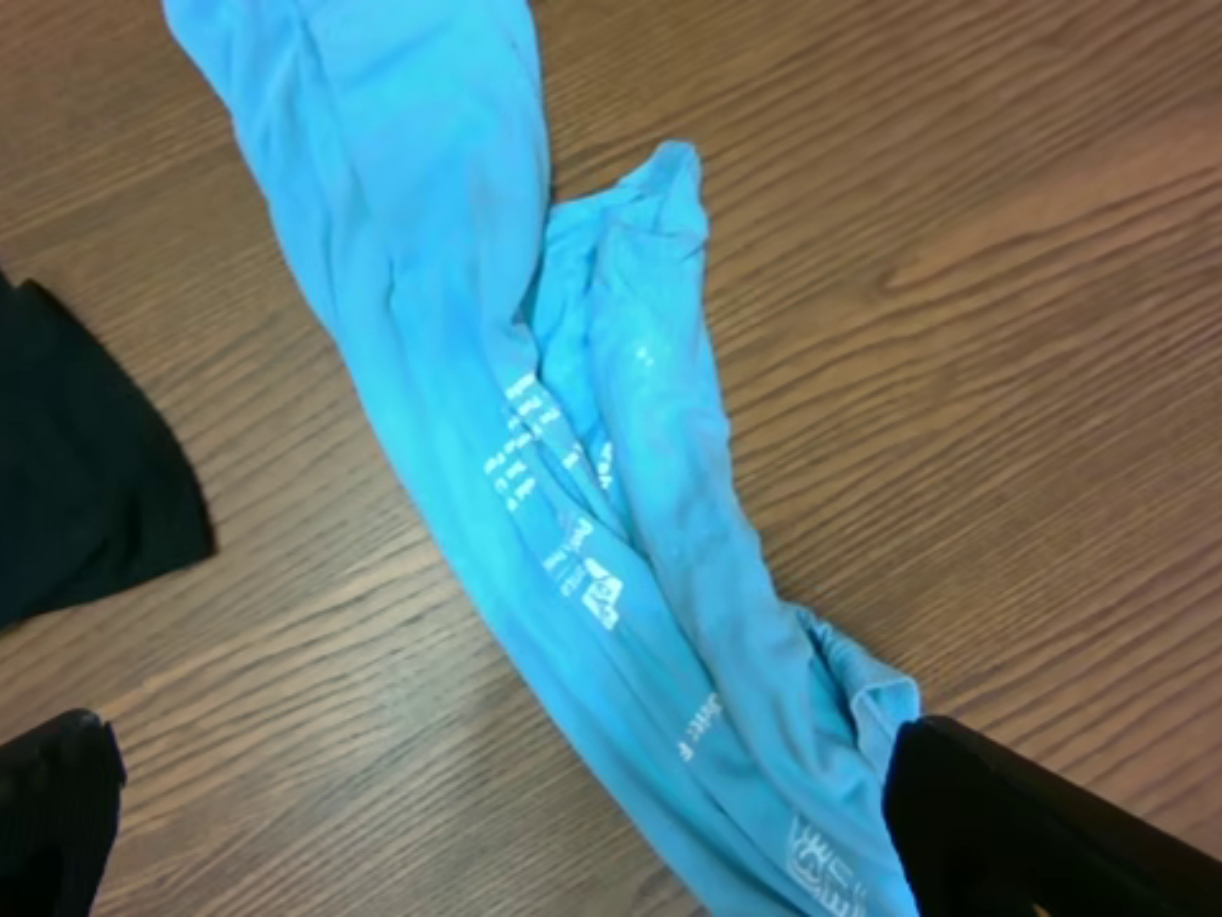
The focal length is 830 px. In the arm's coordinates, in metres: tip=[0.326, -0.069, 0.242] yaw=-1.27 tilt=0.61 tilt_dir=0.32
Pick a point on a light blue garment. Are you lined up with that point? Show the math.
Light blue garment: at (535, 434)
Spot straight below the gripper: (511, 648)
Gap right in the picture ≈ 0.010 m
Gap up in the picture ≈ 0.088 m
Picture right, in the arm's axes = (cos(yaw), sin(yaw)) = (cos(-1.27), sin(-1.27)) = (0.296, -0.955)
Picture up, in the arm's axes = (-sin(yaw), cos(yaw)) = (0.955, 0.296)
Move = gap right · picture right + gap up · picture up = 0.010 · (0.296, -0.955) + 0.088 · (0.955, 0.296) = (0.087, 0.016) m
Goal = tip + move = (0.326, -0.069) + (0.087, 0.016) = (0.413, -0.053) m
Length of the move = √(0.087² + 0.016²) = 0.088 m
Lined up (within 0.02 m)? 0.088 ≥ 0.02, so no
